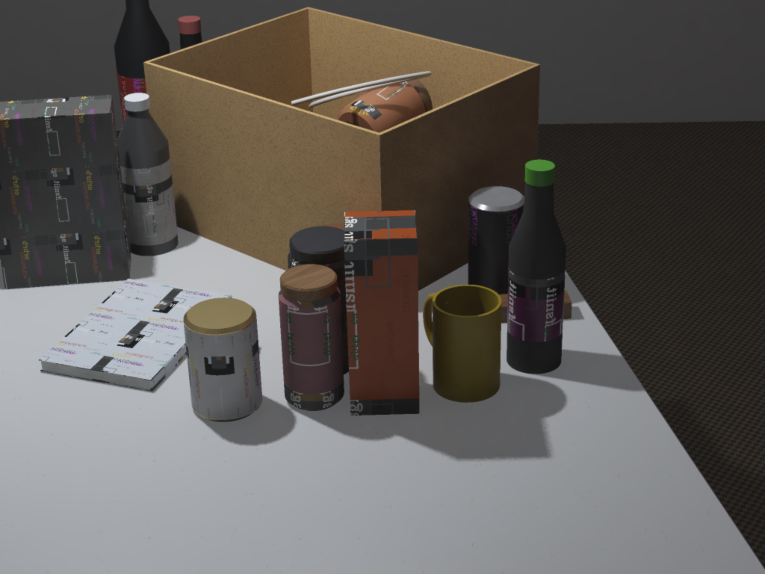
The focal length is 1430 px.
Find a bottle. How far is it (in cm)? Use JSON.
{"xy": [146, 181], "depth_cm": 177.0}
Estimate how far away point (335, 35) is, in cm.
198.6
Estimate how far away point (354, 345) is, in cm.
143.8
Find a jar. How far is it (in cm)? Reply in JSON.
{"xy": [311, 337], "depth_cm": 143.9}
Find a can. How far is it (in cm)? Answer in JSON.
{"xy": [491, 235], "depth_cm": 164.8}
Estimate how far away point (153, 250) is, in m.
1.814
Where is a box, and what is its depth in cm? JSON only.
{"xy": [382, 312], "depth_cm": 142.0}
